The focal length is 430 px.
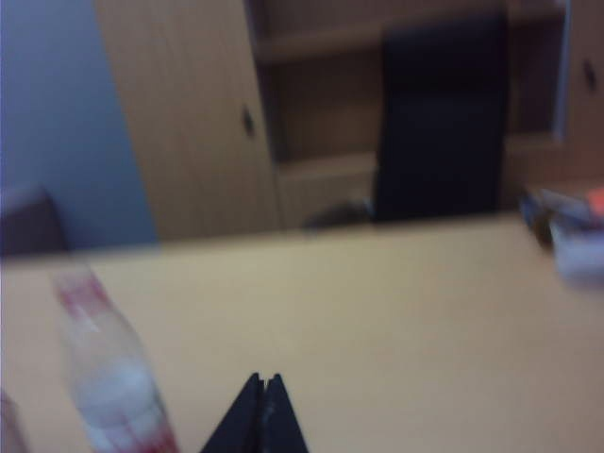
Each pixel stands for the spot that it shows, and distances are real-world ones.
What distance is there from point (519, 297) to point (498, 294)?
0.029 metres

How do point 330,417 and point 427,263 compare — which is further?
point 427,263

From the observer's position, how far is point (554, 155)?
1.466 m

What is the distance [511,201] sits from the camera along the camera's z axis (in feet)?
5.011

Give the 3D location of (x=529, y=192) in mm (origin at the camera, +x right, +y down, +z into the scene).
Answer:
(780, -116, 1511)

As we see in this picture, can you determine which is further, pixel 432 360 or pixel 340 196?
pixel 340 196

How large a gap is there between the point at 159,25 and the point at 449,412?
1557 mm

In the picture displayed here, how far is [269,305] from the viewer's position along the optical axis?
728mm

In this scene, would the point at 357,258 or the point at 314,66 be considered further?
the point at 314,66

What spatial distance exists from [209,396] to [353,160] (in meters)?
1.321

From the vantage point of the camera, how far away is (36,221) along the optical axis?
7.058 ft

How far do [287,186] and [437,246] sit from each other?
0.865m

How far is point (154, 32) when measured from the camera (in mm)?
1540

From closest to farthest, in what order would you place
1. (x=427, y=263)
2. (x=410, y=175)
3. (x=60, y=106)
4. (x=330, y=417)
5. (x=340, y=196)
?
1. (x=330, y=417)
2. (x=427, y=263)
3. (x=410, y=175)
4. (x=340, y=196)
5. (x=60, y=106)

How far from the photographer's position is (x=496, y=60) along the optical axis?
1173mm

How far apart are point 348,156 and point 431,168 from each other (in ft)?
1.991

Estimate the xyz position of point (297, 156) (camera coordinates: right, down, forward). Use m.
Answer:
(-0.043, -0.309, 1.918)

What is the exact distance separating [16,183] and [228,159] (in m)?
1.336

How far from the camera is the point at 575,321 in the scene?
57.4cm

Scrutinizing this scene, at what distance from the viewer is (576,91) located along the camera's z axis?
139.8cm

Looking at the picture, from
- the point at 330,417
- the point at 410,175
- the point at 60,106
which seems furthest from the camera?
the point at 60,106

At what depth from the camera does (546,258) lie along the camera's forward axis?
29.80 inches

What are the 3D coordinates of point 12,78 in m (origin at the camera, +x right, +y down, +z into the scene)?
(-1.404, -0.698, 2.044)
